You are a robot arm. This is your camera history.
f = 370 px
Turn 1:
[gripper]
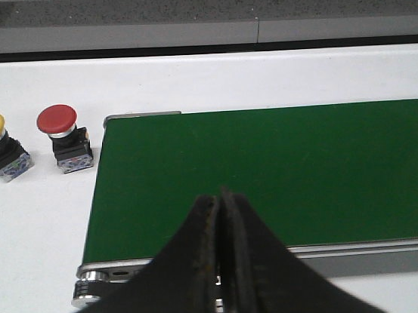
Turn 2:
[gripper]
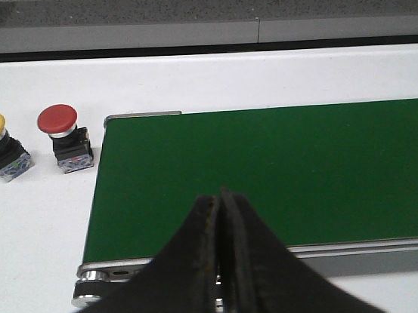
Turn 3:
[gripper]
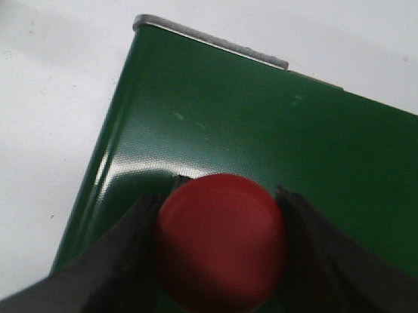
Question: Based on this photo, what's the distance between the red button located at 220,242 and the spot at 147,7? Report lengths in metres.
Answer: It's about 0.199 meters.

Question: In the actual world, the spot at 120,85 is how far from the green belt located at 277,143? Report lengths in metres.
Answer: I get 0.083 meters.

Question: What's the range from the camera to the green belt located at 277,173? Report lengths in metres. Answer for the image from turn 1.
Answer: 0.331 meters from the camera.

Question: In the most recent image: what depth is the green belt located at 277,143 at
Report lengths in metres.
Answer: Roughly 0.184 meters from the viewpoint.

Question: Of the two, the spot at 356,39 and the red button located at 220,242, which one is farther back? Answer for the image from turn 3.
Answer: I'd go with the spot at 356,39.

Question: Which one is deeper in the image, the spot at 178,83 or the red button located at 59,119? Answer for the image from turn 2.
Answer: The spot at 178,83 is the more distant one.

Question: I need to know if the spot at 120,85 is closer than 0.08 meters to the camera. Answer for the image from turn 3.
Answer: No

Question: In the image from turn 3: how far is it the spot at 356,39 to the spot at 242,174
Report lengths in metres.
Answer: Estimated: 0.165 meters.

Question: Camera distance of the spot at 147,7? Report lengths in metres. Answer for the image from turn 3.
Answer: I'd say 0.252 meters.

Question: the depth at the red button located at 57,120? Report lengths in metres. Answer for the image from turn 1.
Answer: It's roughly 0.374 meters from the lens.

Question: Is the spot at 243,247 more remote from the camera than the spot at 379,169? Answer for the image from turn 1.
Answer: No

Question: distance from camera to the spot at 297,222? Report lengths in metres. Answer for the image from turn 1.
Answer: It's 0.301 meters away.

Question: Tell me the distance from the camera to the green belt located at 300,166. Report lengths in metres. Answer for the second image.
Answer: Roughly 0.335 meters from the viewpoint.

